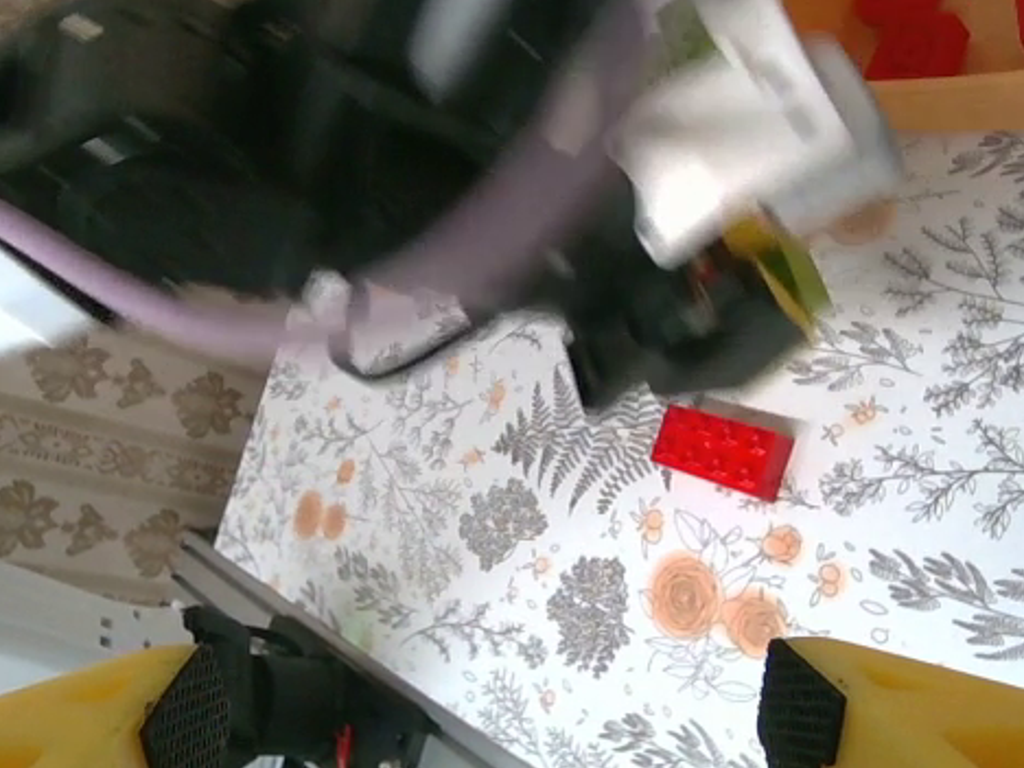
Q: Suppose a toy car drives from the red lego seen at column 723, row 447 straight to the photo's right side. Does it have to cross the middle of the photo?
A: no
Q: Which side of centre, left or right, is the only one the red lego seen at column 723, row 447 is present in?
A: right
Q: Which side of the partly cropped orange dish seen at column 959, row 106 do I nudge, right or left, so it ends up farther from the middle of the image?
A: left
